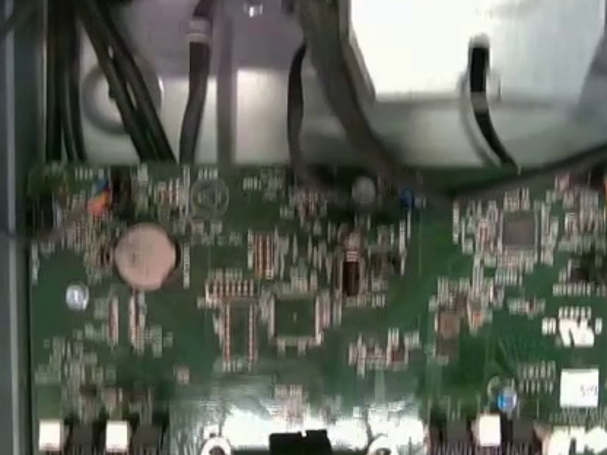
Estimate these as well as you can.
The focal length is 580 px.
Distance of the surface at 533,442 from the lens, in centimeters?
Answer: 19.4 cm
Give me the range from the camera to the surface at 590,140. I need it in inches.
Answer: 8.2 in
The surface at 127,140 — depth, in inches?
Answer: 7.9 in
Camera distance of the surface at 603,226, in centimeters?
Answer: 19.8 cm
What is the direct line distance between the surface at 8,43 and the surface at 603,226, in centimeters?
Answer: 20.1 cm
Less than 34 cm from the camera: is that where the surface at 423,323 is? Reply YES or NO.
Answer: YES
